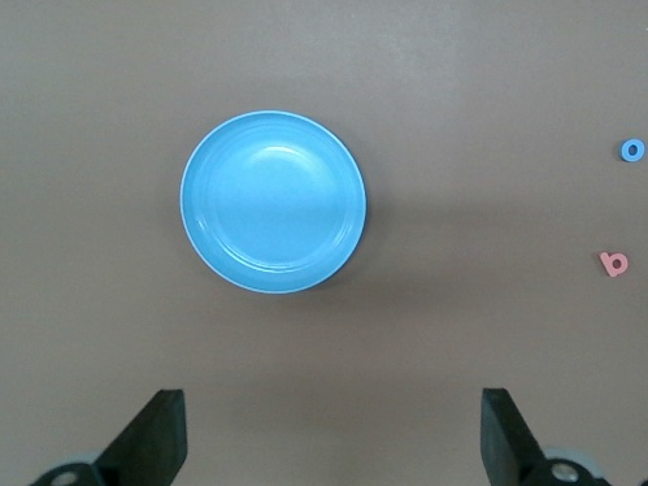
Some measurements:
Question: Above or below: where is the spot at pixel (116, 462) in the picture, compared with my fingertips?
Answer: below

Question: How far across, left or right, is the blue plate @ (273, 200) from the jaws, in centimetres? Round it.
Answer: 9 centimetres to the left

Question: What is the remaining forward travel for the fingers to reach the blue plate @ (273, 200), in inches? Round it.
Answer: 15 inches

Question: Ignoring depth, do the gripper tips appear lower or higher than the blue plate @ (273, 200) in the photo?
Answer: lower

